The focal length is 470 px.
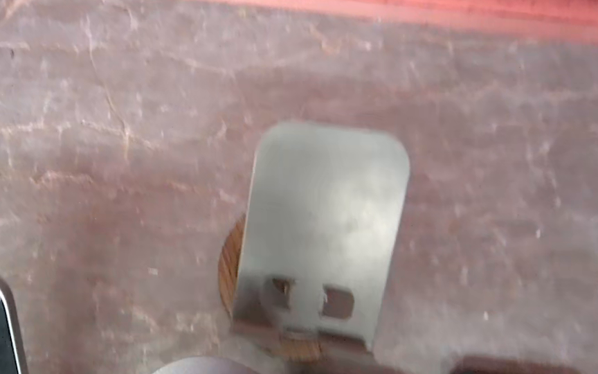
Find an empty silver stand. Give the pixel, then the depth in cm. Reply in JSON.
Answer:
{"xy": [327, 223], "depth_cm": 23.0}

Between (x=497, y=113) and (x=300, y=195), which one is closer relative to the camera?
(x=300, y=195)

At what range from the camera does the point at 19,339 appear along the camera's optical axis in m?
0.148

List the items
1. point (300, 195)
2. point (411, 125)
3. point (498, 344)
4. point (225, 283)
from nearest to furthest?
point (300, 195)
point (225, 283)
point (498, 344)
point (411, 125)

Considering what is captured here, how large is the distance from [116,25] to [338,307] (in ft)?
0.865

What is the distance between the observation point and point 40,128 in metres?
0.307

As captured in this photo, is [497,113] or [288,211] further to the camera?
[497,113]

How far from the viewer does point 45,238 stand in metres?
0.277

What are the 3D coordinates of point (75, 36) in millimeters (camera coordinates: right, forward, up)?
(-175, 343, 113)

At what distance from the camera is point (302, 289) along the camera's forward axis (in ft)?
0.768

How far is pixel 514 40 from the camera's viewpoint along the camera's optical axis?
1.306 ft

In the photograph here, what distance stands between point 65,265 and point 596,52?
1.284 ft

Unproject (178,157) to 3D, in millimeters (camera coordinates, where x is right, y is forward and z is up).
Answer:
(-84, 317, 20)

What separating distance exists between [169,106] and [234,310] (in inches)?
6.42

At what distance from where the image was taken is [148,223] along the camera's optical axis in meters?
0.294

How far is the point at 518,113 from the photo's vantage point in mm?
373

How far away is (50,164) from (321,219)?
0.640 feet

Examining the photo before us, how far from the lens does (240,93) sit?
0.346 m
